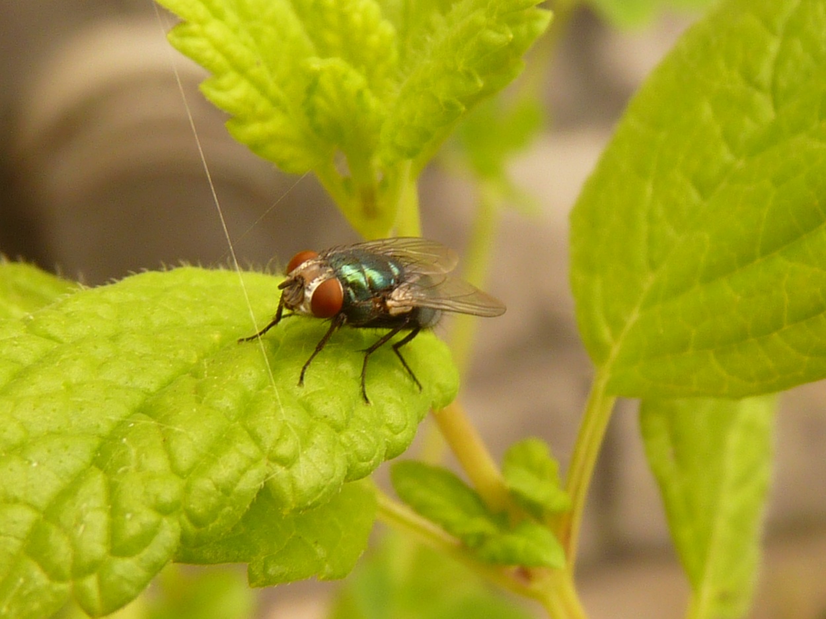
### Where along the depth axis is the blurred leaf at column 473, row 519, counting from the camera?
Approx. 4.7 centimeters

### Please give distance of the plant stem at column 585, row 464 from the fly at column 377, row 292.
Approx. 1.1 centimeters

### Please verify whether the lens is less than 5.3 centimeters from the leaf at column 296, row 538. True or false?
True

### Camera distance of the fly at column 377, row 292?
Approx. 4.9 centimeters

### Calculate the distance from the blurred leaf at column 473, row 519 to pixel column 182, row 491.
Approx. 1.4 centimeters

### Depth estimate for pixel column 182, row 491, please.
Approx. 3.7 centimeters

